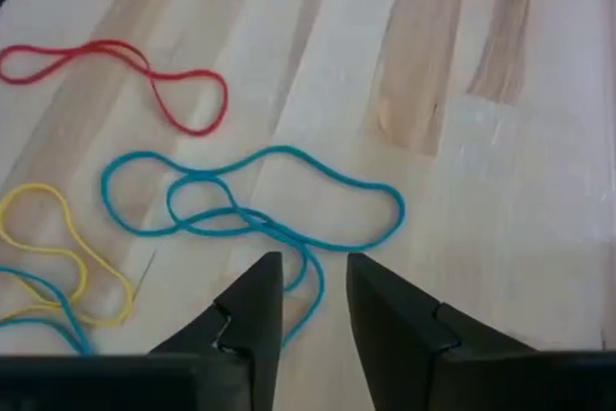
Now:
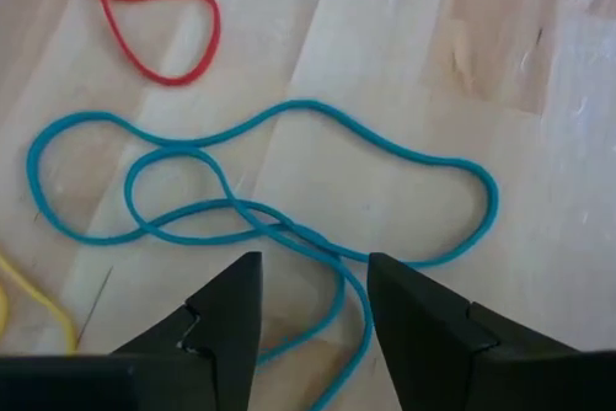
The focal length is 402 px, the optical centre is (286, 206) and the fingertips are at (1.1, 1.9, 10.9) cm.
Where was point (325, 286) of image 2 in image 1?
[295, 262]
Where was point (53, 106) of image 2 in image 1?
[116, 147]
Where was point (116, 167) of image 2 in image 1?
[159, 187]
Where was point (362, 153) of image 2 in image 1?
[319, 179]
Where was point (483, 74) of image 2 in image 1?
[399, 131]
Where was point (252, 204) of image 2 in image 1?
[249, 211]
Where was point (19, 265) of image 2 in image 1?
[95, 248]
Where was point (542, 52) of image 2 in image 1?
[437, 118]
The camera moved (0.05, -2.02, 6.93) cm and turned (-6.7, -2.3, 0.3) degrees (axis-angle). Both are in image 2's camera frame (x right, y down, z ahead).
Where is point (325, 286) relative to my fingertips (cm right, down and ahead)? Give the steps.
Match in image 1: (295, 262)
Lens distortion: small
Corrected for the turn = (295, 262) rotated by (6.7, 2.3, -0.3) degrees = (311, 215)
Disparity in y = 215 - 286 = -71 px
Pixels from centre = 215 - 206 = 9 px
Depth = (focal length * move down - pixels from centre * move ahead) / disparity = (402 * (-2.02) - 9 * 6.93) / (-71) = (-812.04 - 62.37) / (-71) = -874.41 / (-71) = 12.3 cm
Right of the camera = (x - centre x) * depth / focal length = (325 - 286) * 12.3 / 402 = 1.2 cm
Down from the camera = (y - centre y) * depth / focal length = (286 - 206) * 12.3 / 402 = 2.4 cm
From the fingertips = (right, down, depth) - fingertips = (1.2, 2.4, 12.3) - (1.1, 1.9, 10.9) = (0.1, 0.5, 1.4) cm
Would closing now pinch that exact spot? maybe
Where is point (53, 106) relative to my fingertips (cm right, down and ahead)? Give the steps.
Match in image 1: (116, 147)
Lens distortion: small
Corrected for the turn = (116, 147) rotated by (6.7, 2.3, -0.3) degrees = (130, 100)
Disparity in x = 130 - 53 = 77 px
Pixels from centre = 130 - 286 = -156 px
Depth = (focal length * move right - pixels from centre * move ahead) / disparity = (402 * 0.05 - (-156) * 6.93) / 77 = (20.1 - (-1081.08)) / 77 = 1101.18 / 77 = 14.3 cm
Right of the camera = (x - centre x) * depth / focal length = (53 - 286) * 14.3 / 402 = -8.3 cm
Down from the camera = (y - centre y) * depth / focal length = (106 - 206) * 14.3 / 402 = -3.6 cm
From the fingertips = (right, down, depth) - fingertips = (-8.3, -3.6, 14.3) - (1.1, 1.9, 10.9) = (-9.4, -5.5, 3.4) cm
Would closing now pinch that exact spot? no
